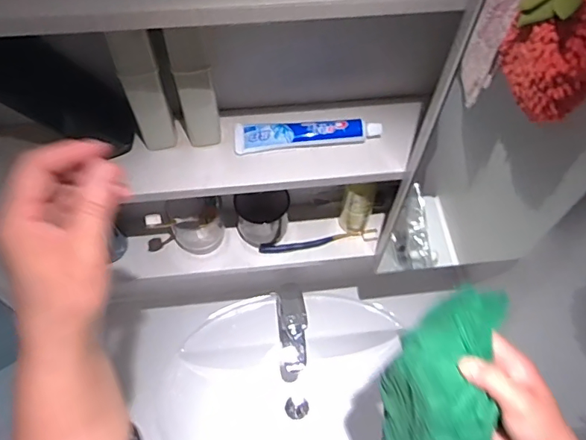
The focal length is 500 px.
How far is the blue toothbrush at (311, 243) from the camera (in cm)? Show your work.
Edges: (258, 251), (377, 234)
Real size across the line of sight ≈ 18.8 cm
Apparent size = √((377 − 258)² + (251 − 234)²) = 120 px
Depth = focal length × real size / apparent size = 500 × 18.8 / 120 = 78.3 cm
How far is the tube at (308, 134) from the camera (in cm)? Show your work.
Edges: (234, 140), (382, 129)
Real size across the line of sight ≈ 17.9 cm
Apparent size = √((382 − 234)² + (140 − 129)²) = 148 px
Depth = focal length × real size / apparent size = 500 × 17.9 / 148 = 60.5 cm
